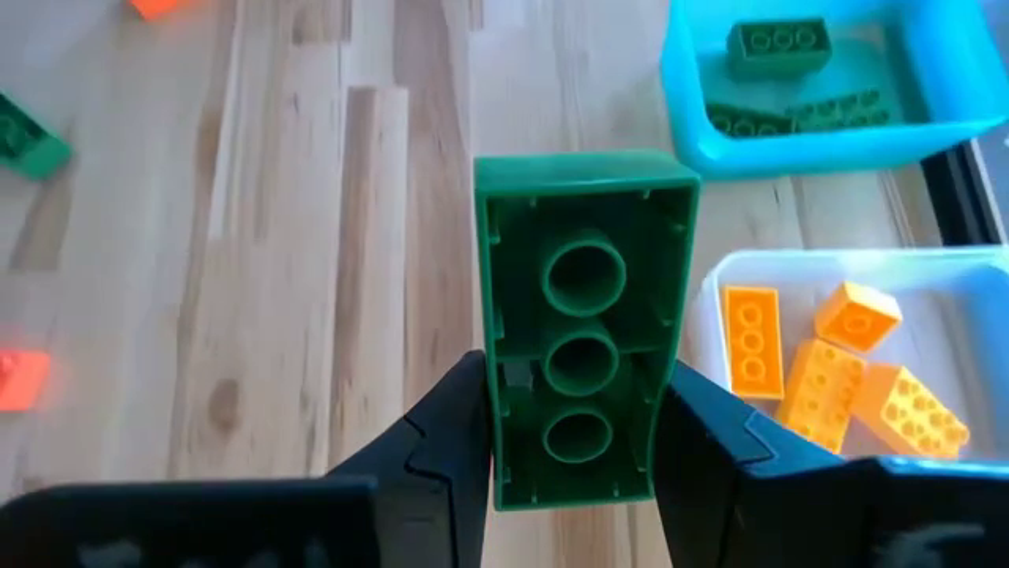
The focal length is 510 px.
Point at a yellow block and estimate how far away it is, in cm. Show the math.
Position in the image: (856, 321)
Edges: (847, 346), (870, 287)
Span in the image = √((870 - 847)² + (346 - 287)²) = 63 px
Real span ≈ 3.8 cm
Distance = focal length × real span / span in the image = 510 × 3.8 / 63 = 30.8 cm
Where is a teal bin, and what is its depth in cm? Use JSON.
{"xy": [908, 52], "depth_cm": 36.7}
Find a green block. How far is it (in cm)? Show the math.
Position in the image: (584, 213)
Edges: (485, 334), (679, 325)
Span in the image = √((679 - 485)² + (334 - 325)²) = 194 px
Real span ≈ 3.1 cm
Distance = focal length × real span / span in the image = 510 × 3.1 / 194 = 8.1 cm
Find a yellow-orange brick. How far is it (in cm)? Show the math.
Position in the image: (899, 407)
Edges: (886, 443), (929, 393)
Span in the image = √((929 - 886)² + (443 - 393)²) = 66 px
Real span ≈ 3.8 cm
Distance = focal length × real span / span in the image = 510 × 3.8 / 66 = 29.4 cm
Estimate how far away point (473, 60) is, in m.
0.38
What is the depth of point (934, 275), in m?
0.31
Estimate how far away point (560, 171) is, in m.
0.08
